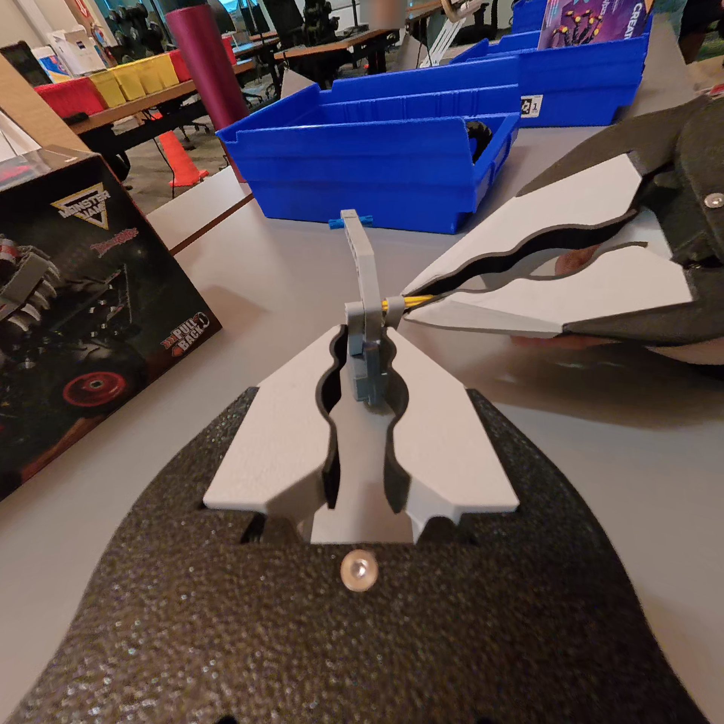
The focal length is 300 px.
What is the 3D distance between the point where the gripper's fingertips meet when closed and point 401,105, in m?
0.42

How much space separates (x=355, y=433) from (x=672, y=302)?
0.512 ft

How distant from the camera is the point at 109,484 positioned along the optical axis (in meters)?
0.20

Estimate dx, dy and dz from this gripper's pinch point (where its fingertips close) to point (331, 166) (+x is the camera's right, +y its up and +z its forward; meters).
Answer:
(-0.031, 0.186, 0.159)

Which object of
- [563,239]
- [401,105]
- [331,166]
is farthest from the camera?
[401,105]

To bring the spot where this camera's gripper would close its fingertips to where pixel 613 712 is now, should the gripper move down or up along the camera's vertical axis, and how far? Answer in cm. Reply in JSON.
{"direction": "down", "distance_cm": 5.8}

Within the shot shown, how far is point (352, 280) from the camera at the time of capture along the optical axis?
0.29 metres

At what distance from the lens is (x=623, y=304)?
11.2 cm

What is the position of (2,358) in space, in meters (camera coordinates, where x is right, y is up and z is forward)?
(-0.207, 0.002, 0.175)

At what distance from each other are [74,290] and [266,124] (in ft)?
1.10

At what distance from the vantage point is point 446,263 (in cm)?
13.4

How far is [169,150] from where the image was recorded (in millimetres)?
2810

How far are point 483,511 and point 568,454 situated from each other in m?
0.13

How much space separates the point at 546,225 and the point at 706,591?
6.28 inches

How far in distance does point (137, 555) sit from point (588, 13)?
2.609ft

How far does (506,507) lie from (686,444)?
16.5 cm

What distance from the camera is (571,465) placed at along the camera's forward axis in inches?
6.25

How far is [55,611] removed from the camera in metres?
0.15

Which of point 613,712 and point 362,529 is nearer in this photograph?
point 613,712

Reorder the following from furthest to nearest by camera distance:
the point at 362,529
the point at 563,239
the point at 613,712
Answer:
the point at 362,529, the point at 563,239, the point at 613,712

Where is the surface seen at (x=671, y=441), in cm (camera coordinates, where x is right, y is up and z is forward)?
(16.1, -4.1, 15.8)

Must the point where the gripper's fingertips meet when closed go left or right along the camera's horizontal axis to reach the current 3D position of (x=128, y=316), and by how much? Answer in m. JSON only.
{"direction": "left", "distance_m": 0.167}

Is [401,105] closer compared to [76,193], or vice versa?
[76,193]

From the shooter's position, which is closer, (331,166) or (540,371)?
(540,371)

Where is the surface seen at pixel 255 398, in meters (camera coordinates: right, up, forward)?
(-0.032, -0.011, 0.091)

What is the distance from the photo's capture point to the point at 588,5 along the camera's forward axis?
0.46 meters

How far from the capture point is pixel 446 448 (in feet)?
0.25
